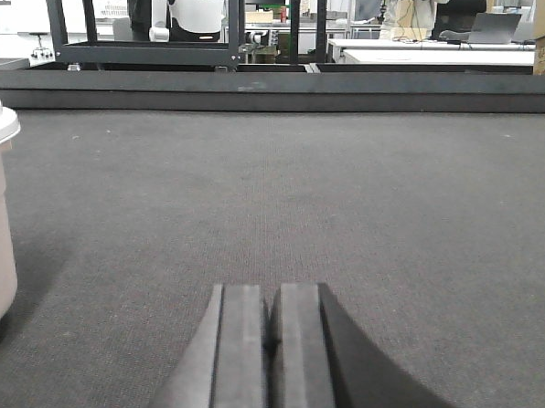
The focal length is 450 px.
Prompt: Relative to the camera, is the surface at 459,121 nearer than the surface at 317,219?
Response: No

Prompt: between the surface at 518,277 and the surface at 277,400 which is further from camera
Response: The surface at 518,277

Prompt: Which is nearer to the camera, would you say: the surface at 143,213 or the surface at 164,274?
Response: The surface at 164,274

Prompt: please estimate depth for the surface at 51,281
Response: 37.5 centimetres

